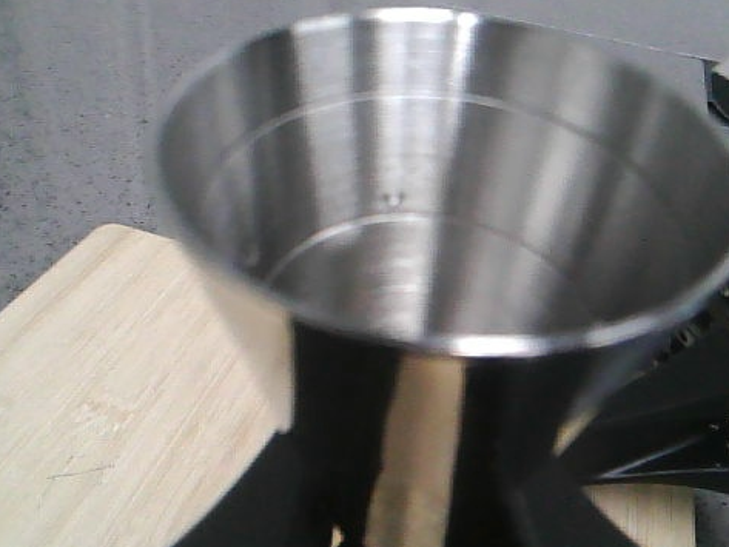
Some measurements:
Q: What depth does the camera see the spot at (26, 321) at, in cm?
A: 31.9 centimetres
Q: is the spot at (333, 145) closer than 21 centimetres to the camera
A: yes
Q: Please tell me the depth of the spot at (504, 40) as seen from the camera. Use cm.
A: 10.1 centimetres
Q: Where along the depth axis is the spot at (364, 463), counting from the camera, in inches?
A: 2.7 inches
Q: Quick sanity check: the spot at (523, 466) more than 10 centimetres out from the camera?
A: no
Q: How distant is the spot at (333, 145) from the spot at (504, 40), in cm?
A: 2.8 centimetres
